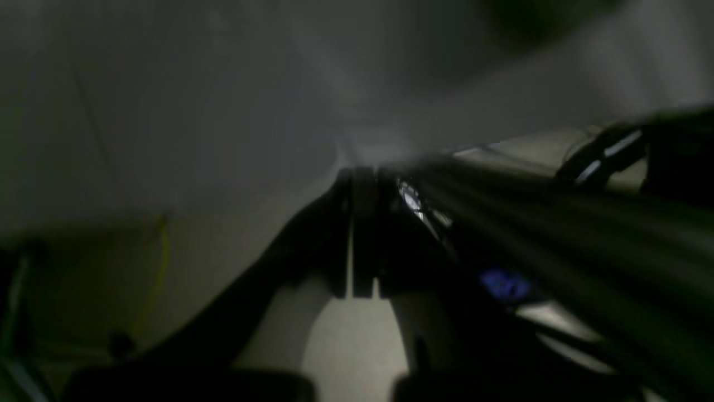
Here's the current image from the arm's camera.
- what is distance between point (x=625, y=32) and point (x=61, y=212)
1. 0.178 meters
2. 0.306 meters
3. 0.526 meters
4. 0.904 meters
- 2.
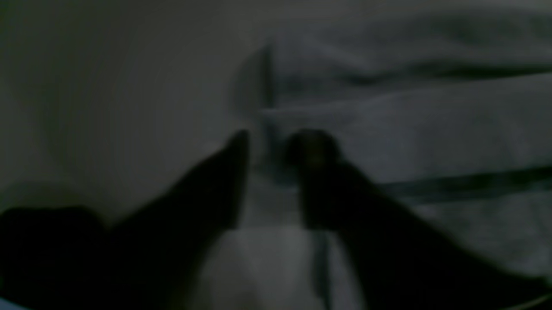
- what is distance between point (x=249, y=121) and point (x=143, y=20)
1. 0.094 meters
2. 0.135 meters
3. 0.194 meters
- 1.
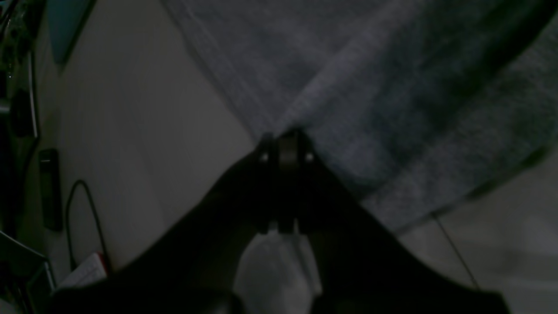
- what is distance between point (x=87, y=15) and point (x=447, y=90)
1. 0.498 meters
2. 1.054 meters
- 1.
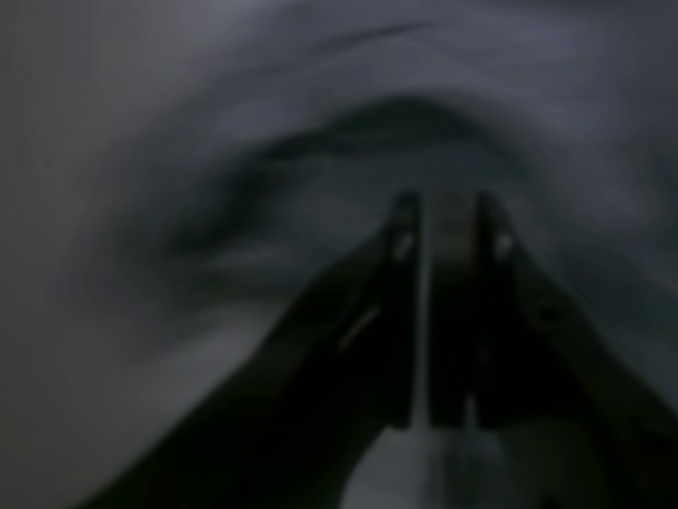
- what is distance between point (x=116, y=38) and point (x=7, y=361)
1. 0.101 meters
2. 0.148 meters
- 1.
